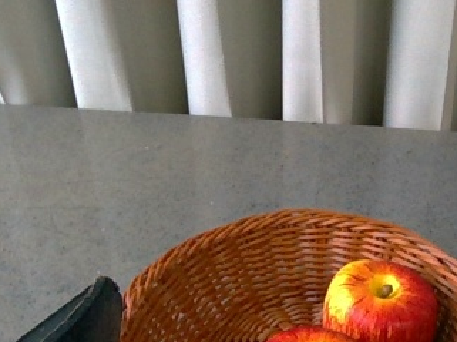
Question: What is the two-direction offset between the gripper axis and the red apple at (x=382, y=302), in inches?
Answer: Right: 1.7 inches / down: 6.3 inches

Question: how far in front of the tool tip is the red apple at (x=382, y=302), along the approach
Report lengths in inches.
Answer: About 7.0 inches

